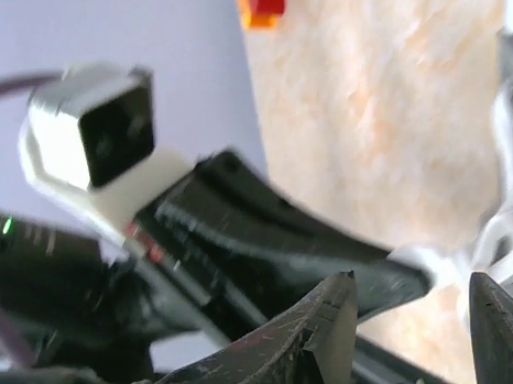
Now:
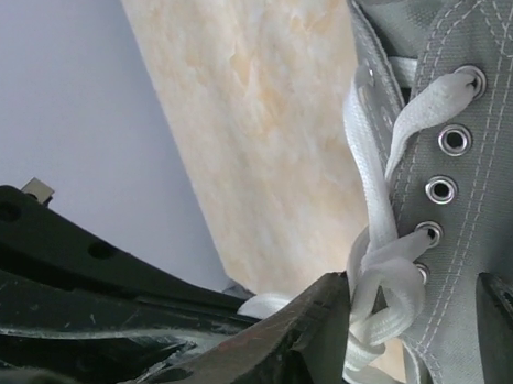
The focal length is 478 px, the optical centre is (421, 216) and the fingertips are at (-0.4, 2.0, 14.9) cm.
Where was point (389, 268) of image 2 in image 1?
[512, 226]
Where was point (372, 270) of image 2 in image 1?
[498, 225]
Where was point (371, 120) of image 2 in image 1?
out of view
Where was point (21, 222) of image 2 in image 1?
[239, 176]
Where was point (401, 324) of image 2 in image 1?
out of view
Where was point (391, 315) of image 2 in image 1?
[510, 263]
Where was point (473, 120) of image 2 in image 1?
out of view
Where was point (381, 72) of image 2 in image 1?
out of view
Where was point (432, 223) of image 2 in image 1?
out of view
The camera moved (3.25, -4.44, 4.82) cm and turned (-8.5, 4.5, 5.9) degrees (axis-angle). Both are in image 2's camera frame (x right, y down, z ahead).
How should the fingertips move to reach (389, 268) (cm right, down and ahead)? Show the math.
In image 1: (512, 226)
Lens distortion: small
With the camera's turn undone = (512, 226) rotated by (8.5, -4.5, -5.9) degrees = (471, 148)
Shift in y = 148 - 268 = -120 px
Pixels from centre = 148 - 216 = -68 px
Depth = (focal length × move down - pixels from centre × move ahead) / shift = (478 × (-4.44) - (-68) × 4.82) / (-120) = (-2122.32 - (-327.76)) / (-120) = -1794.56 / (-120) = 15.0 cm
Right of the camera = (x - centre x) × depth / focal length = (389 - 421) × 15.0 / 478 = -1.0 cm
Down from the camera = (y - centre y) × depth / focal length = (268 - 216) × 15.0 / 478 = 1.6 cm
Offset = (right, down, depth) - fingertips = (-1.0, 1.6, 15.0) - (-0.4, 2.0, 14.9) = (-0.6, -0.4, 0.1) cm
Between the fingers? yes
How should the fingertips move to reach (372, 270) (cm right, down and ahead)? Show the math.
In image 1: (498, 225)
Lens distortion: small
With the camera's turn undone = (498, 225) rotated by (8.5, -4.5, -5.9) degrees = (457, 148)
Shift in y = 148 - 270 = -122 px
Pixels from centre = 148 - 216 = -68 px
Depth = (focal length × move down - pixels from centre × move ahead) / shift = (478 × (-4.44) - (-68) × 4.82) / (-122) = (-2122.32 - (-327.76)) / (-122) = -1794.56 / (-122) = 14.7 cm
Right of the camera = (x - centre x) × depth / focal length = (372 - 421) × 14.7 / 478 = -1.5 cm
Down from the camera = (y - centre y) × depth / focal length = (270 - 216) × 14.7 / 478 = 1.7 cm
Offset = (right, down, depth) - fingertips = (-1.5, 1.7, 14.7) - (-0.4, 2.0, 14.9) = (-1.1, -0.3, -0.2) cm
Between the fingers? yes
